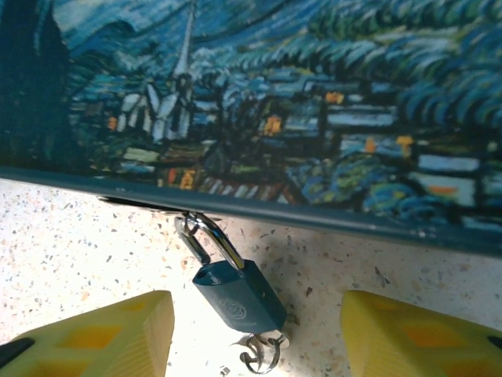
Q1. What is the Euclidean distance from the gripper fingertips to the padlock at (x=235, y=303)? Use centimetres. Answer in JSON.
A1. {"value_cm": 1.0}

